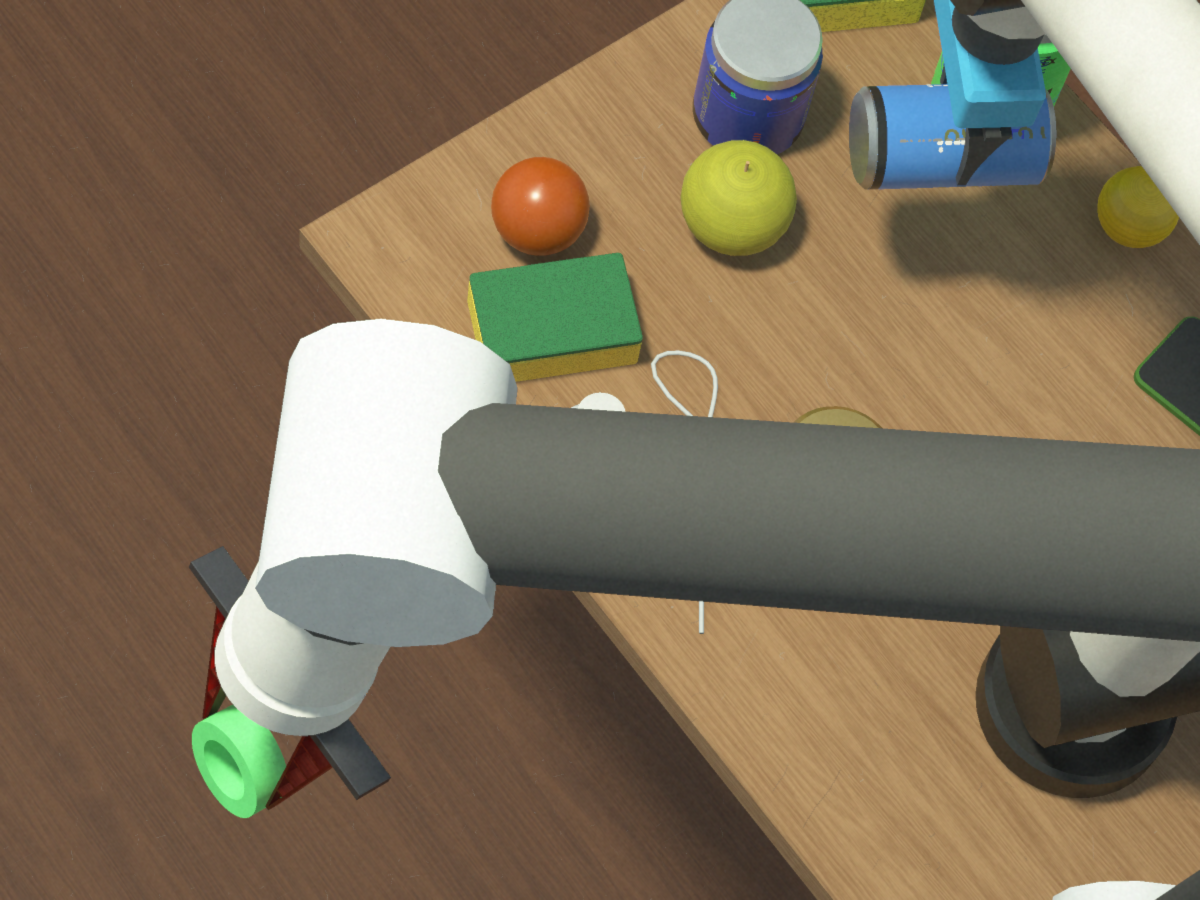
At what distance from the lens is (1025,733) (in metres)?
1.71

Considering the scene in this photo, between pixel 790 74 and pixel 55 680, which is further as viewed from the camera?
pixel 55 680

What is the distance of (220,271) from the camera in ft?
9.20

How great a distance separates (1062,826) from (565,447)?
30.32 inches

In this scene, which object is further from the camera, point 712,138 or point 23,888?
point 23,888

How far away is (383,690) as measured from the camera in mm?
2625

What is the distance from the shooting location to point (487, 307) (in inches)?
71.14

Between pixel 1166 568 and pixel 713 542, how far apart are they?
0.557 feet

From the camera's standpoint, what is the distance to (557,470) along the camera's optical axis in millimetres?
1056

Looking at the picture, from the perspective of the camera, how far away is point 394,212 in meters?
1.87

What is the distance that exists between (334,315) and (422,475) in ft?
5.74

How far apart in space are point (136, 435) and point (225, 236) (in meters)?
0.24

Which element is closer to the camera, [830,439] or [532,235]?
[830,439]

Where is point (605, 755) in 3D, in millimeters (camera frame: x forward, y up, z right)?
(2616, -293, 5)

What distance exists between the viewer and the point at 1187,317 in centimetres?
188.4

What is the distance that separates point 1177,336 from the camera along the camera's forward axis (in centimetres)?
187.6

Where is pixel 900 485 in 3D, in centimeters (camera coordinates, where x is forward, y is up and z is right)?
(102.8, -1.3, 11.3)
